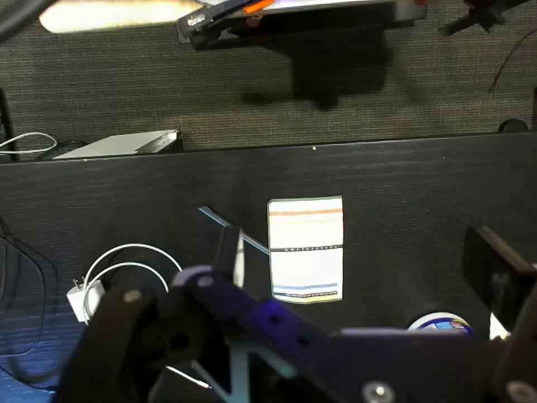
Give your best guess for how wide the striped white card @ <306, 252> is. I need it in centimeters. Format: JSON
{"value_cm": 10.3}
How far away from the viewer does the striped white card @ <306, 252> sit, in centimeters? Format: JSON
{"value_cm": 56.9}
